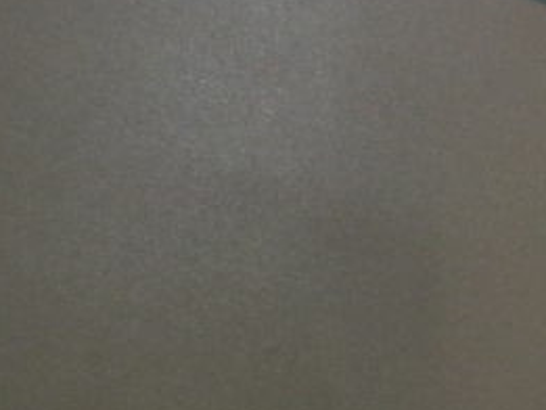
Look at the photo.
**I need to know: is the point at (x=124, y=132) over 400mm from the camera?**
No

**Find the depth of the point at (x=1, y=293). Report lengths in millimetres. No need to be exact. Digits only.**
233

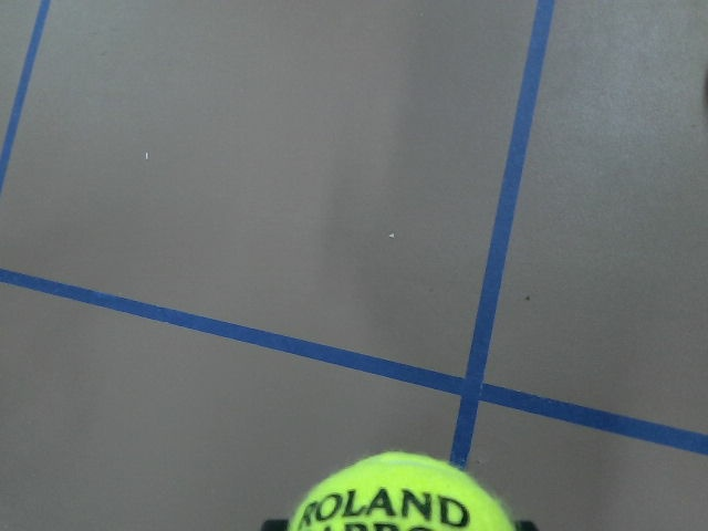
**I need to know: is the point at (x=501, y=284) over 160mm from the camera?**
Yes

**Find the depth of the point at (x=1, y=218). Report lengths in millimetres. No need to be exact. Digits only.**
411

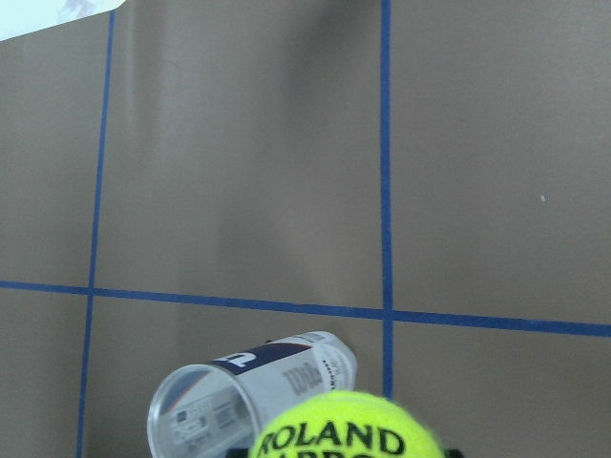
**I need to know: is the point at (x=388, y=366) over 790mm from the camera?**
No

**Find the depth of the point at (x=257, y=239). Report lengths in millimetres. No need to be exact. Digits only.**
496

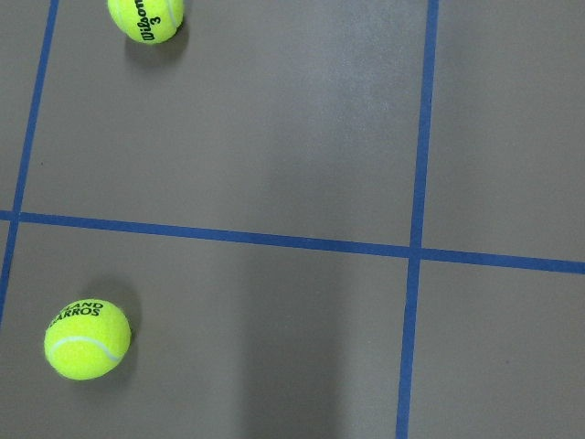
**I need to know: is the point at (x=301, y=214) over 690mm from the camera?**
No

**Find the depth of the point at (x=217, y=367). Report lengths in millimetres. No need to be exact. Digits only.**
389

